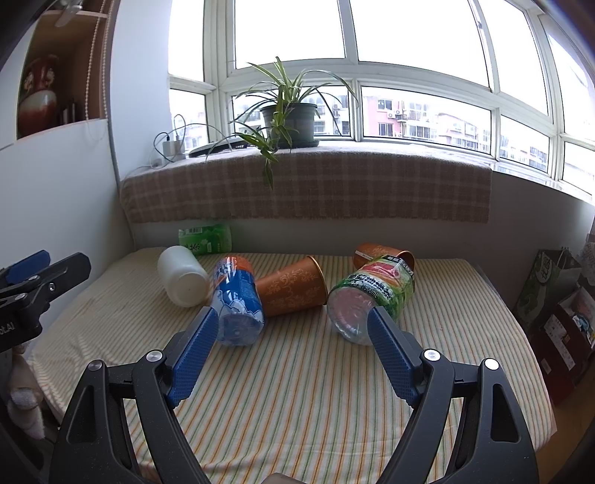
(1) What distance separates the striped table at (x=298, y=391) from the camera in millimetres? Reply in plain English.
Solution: I'd estimate 201 mm.
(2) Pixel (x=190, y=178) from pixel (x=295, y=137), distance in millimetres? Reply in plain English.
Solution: Just about 260 mm.
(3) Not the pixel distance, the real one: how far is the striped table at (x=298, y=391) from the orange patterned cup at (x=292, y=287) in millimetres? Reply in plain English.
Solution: About 126 mm.
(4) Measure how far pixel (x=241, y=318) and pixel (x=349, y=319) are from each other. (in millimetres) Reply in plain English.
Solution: Just about 120 mm.
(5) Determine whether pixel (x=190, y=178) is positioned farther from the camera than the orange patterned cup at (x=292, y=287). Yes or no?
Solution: Yes.
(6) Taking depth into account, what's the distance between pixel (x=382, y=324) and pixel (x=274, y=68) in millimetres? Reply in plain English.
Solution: Estimated: 1252 mm.
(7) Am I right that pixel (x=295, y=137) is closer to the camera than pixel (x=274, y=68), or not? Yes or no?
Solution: Yes.
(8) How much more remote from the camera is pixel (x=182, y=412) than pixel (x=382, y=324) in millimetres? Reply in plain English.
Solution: Around 76 mm, I think.
